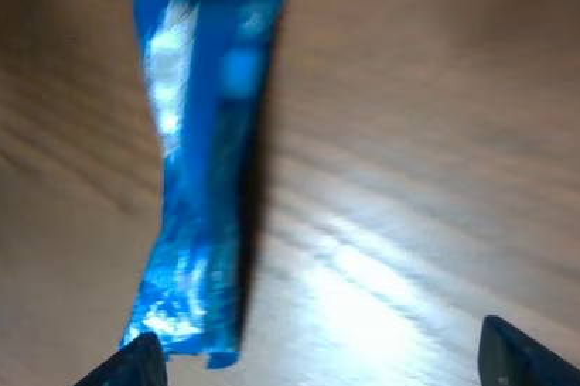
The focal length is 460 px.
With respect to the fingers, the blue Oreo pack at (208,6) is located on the left.
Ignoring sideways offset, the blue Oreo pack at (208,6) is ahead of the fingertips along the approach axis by 12 cm.
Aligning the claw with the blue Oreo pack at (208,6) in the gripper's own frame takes 4 cm left and 6 cm up.
